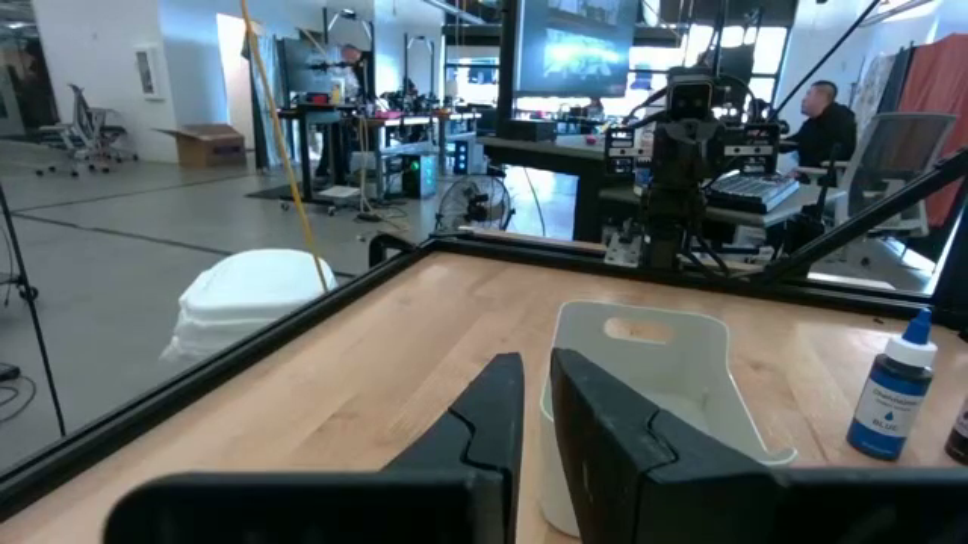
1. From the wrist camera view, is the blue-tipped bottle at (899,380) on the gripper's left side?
No
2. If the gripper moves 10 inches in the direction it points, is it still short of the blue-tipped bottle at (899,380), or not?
No
